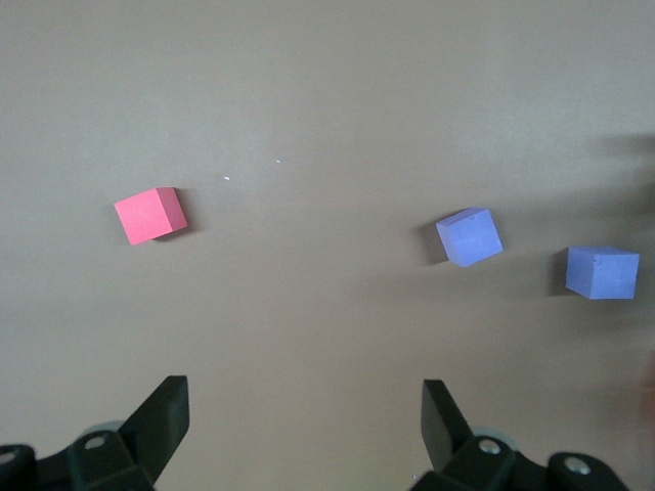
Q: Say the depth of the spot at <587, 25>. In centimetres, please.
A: 53.5 centimetres.
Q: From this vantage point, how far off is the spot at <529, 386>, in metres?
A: 0.619 metres.
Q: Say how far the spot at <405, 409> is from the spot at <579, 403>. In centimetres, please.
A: 27.8 centimetres.
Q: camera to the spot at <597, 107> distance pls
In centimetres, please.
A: 55.2 centimetres.
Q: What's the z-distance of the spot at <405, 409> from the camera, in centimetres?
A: 62.4 centimetres.
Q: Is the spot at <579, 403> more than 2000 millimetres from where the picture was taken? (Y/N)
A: N.
